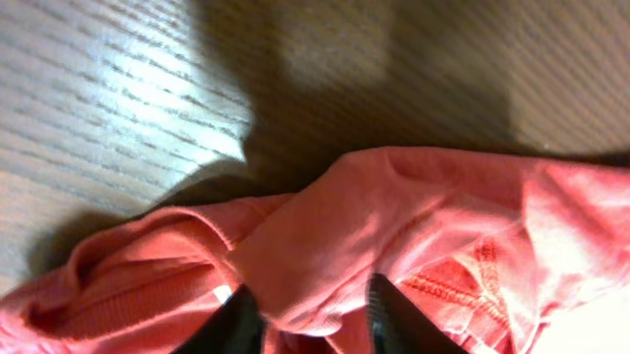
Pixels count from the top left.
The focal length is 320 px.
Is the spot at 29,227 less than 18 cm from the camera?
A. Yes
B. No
A. Yes

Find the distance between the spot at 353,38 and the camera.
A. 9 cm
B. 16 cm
A. 9 cm

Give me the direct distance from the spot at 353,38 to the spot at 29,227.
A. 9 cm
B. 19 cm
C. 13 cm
C. 13 cm

